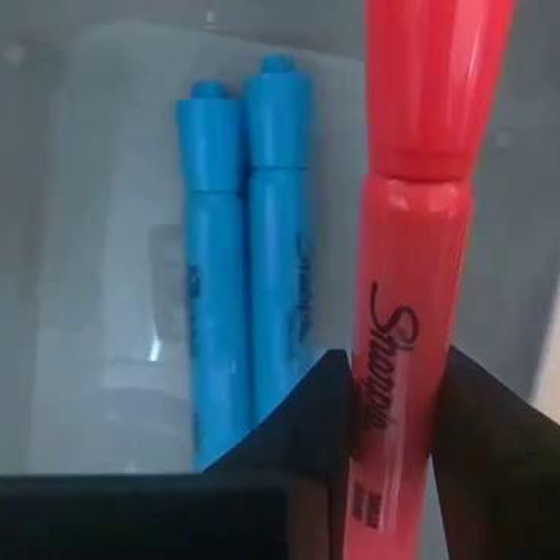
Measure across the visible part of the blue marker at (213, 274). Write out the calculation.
True size ≈ 1.4 cm
Opposite edges: (189, 276), (245, 273)
Size in the image = √((245 - 189)² + (276 - 273)²) = 56 px
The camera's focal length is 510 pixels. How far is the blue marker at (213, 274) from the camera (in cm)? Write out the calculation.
Depth = focal length × true size / size in the image = 510 × 1.4 / 56 = 12.8 cm
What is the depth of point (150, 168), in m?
0.146
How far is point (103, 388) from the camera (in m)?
0.157
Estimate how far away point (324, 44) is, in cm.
13.8
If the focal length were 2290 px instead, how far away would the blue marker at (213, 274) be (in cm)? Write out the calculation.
Depth = focal length × true size / size in the image = 2290 × 1.4 / 56 = 57.2 cm
